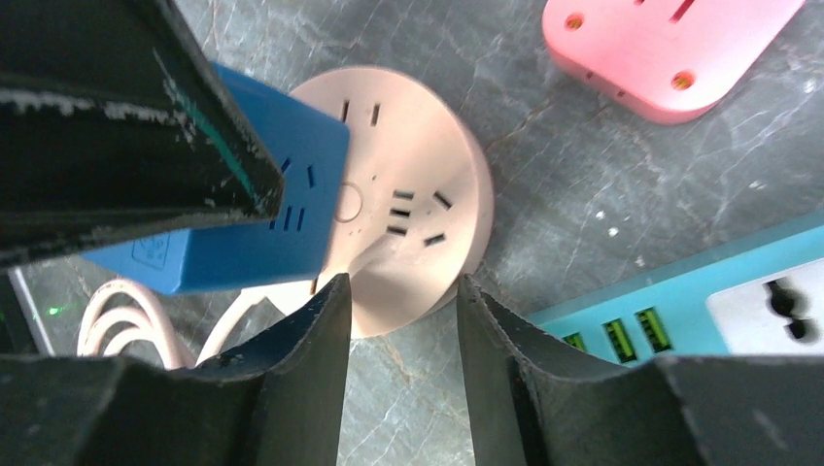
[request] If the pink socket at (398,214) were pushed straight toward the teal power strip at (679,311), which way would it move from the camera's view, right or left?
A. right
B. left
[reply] A.
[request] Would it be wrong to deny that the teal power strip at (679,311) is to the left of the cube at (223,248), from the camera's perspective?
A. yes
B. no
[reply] B.
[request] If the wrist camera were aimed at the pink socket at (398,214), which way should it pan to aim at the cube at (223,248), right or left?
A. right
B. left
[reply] B.
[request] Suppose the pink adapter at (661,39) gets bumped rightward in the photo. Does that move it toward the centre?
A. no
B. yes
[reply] A.
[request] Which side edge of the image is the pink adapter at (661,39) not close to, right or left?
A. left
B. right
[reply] A.
